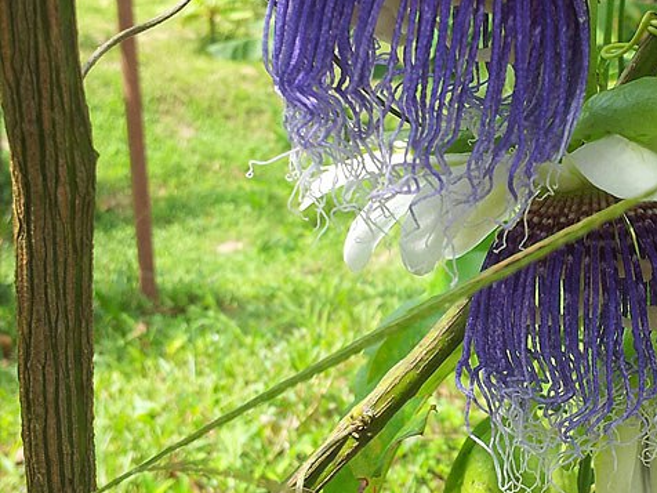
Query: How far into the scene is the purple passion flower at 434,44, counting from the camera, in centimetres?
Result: 30.9
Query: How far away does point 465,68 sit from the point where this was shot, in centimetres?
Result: 30.6
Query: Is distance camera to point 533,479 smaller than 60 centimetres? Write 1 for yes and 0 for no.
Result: 1
